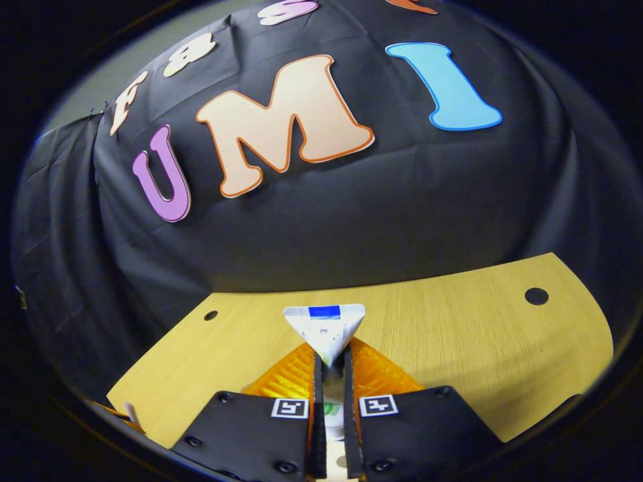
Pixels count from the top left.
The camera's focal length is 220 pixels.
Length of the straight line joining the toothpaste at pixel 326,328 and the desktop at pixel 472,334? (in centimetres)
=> 30.4
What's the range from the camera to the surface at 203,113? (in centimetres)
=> 39.4
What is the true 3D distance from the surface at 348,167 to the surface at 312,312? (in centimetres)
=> 36.7
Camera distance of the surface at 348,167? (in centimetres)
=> 41.4
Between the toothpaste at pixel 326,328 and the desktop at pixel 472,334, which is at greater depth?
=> desktop
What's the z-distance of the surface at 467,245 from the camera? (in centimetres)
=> 40.6
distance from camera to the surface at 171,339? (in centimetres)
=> 48.0
